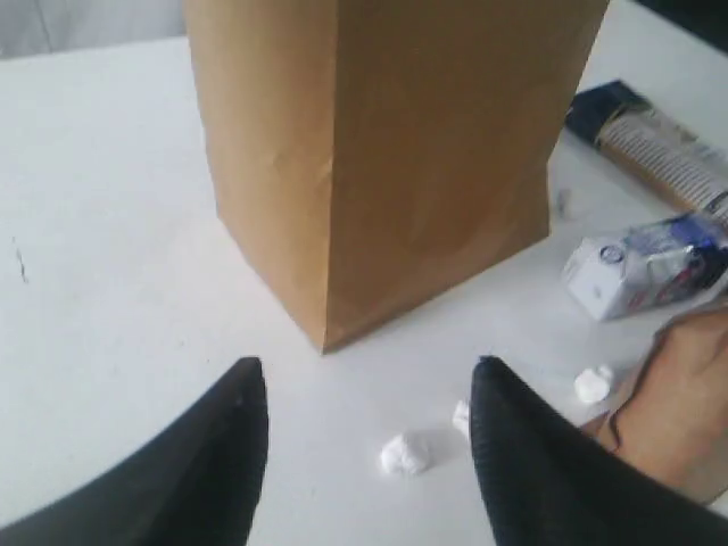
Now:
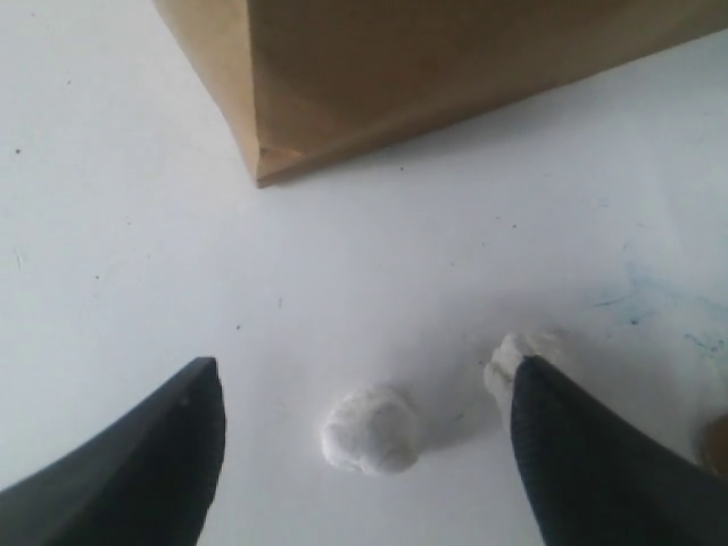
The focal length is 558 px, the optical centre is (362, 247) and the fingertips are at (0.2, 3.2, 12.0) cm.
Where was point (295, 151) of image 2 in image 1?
[340, 329]
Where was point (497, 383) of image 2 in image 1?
[460, 422]
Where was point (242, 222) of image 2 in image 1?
[317, 373]
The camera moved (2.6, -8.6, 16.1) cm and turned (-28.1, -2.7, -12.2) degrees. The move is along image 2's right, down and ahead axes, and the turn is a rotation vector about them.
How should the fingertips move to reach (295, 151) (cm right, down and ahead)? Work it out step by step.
Same point in image 1: (340, 329)
Lens distortion: small
With the camera's turn undone = (340, 329) rotated by (28.1, 2.7, 12.2) degrees = (379, 45)
Shift in y = 45 - 151 = -106 px
Pixels from centre = 45 - 247 = -202 px
Depth = (focal length × move down - pixels from centre × move ahead) / shift = (558 × (-8.6) - (-202) × 16.1) / (-106) = (-4798.8 - (-3252.2)) / (-106) = -1546.6 / (-106) = 14.6 cm
Right of the camera = (x - centre x) × depth / focal length = (295 - 362) × 14.6 / 558 = -1.8 cm
Down from the camera = (y - centre y) × depth / focal length = (151 - 247) × 14.6 / 558 = -2.5 cm
From the fingertips = (right, down, depth) - fingertips = (-1.8, -2.5, 14.6) - (0.2, 3.2, 12.0) = (-2.0, -5.7, 2.6) cm
Between the fingers? no
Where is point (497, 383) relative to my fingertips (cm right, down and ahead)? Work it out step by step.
Same point in image 1: (460, 422)
Lens distortion: small
With the camera's turn undone = (460, 422) rotated by (28.1, 2.7, 12.2) degrees = (474, 163)
Shift in y = 163 - 383 = -220 px
Pixels from centre = 163 - 247 = -84 px
Depth = (focal length × move down - pixels from centre × move ahead) / shift = (558 × (-8.6) - (-84) × 16.1) / (-220) = (-4798.8 - (-1352.4)) / (-220) = -3446.4 / (-220) = 15.7 cm
Right of the camera = (x - centre x) × depth / focal length = (497 - 362) × 15.7 / 558 = 3.8 cm
Down from the camera = (y - centre y) × depth / focal length = (383 - 247) × 15.7 / 558 = 3.8 cm
From the fingertips = (right, down, depth) - fingertips = (3.8, 3.8, 15.7) - (0.2, 3.2, 12.0) = (3.6, 0.6, 3.7) cm
Between the fingers? no
